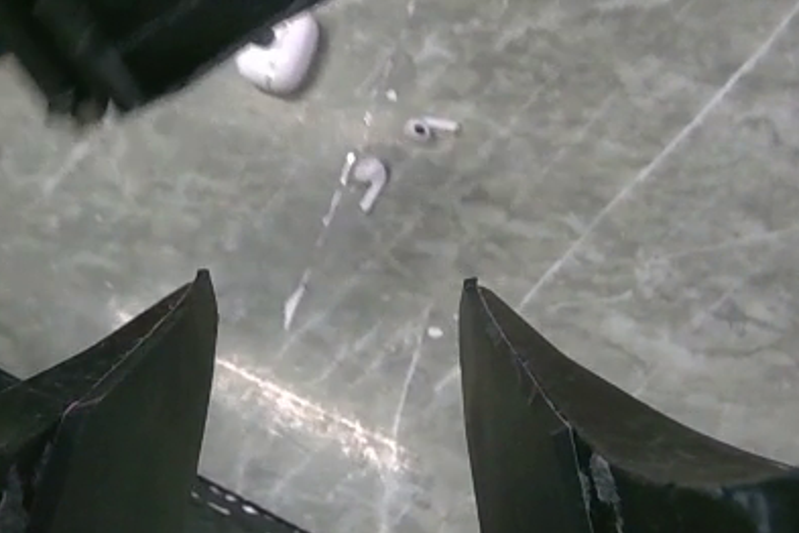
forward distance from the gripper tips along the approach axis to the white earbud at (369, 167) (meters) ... 0.24
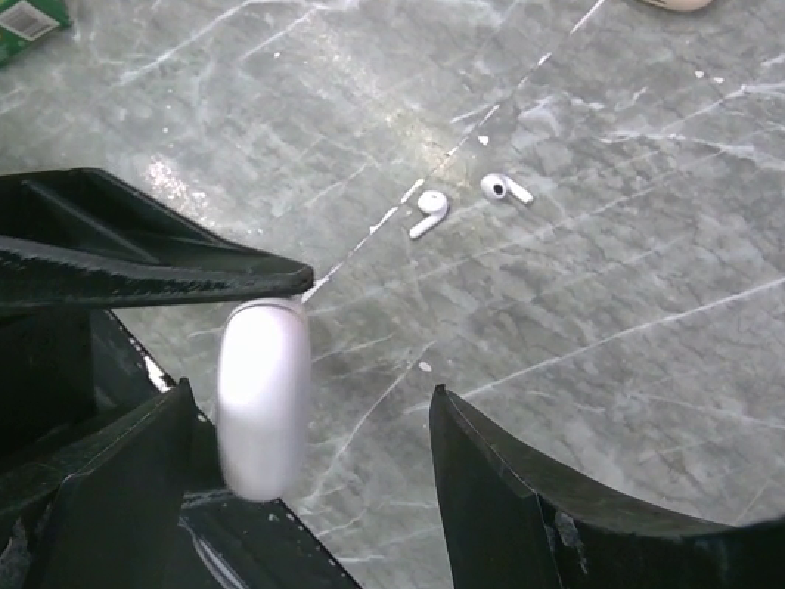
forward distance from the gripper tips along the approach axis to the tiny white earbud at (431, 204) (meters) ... 0.20
